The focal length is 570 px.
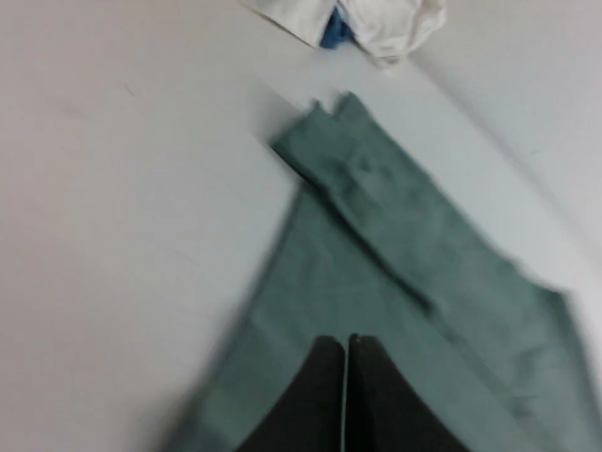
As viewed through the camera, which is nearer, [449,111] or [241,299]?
[241,299]

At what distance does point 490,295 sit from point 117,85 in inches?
14.56

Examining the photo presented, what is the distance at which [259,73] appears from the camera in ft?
1.50

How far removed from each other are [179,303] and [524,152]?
66.2cm

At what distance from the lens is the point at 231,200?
1.136 feet

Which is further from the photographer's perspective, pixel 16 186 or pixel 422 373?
pixel 422 373

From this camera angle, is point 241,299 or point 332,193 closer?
point 241,299

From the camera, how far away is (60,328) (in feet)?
0.75

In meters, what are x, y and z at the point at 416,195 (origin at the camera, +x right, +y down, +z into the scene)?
(0.109, -0.029, 0.529)

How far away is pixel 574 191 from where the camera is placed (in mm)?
819

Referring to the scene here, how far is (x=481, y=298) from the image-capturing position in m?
0.51

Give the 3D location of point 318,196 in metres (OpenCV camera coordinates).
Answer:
(0.013, -0.022, 0.415)

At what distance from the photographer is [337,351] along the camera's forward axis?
10.8 centimetres

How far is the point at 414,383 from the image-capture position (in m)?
0.39

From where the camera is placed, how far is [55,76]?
304 mm

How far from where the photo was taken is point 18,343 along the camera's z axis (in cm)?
21.4

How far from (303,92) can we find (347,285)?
0.19m

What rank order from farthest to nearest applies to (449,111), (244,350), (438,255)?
(449,111), (438,255), (244,350)

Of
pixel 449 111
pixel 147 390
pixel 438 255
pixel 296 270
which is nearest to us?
pixel 147 390

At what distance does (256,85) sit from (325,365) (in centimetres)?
37.0

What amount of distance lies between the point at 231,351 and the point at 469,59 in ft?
1.94

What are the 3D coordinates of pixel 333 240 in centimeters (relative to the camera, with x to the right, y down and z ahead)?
(2.3, 1.1, 40.4)

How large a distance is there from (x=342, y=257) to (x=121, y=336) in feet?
0.62
